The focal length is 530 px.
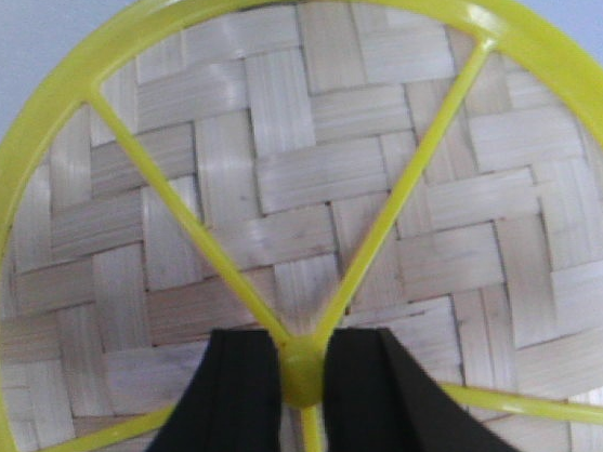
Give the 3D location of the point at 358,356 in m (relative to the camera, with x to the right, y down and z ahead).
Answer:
(0.011, 0.025, 0.103)

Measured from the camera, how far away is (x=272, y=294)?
13.7 centimetres

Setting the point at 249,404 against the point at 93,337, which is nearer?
the point at 249,404

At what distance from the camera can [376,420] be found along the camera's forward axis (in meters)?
0.087

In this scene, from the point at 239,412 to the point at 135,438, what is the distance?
65 mm

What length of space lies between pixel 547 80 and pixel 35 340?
0.522ft

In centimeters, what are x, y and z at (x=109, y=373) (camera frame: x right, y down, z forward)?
(-4.9, 3.8, 13.8)

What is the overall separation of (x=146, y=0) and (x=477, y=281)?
12.1 cm

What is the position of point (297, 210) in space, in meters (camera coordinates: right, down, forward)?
(-0.001, -0.004, 0.141)

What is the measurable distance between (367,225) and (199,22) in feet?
0.253

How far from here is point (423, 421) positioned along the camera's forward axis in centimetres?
8.1

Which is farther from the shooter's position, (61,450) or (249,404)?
(61,450)

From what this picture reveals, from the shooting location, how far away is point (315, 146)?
0.474ft

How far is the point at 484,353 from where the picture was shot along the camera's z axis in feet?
0.450

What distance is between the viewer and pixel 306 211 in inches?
5.55

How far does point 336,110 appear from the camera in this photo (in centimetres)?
14.8

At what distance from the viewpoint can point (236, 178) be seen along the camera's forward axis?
0.142 m

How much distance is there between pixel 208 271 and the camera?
13.9cm

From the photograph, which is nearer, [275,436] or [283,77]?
[275,436]

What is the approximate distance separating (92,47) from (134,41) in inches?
0.47
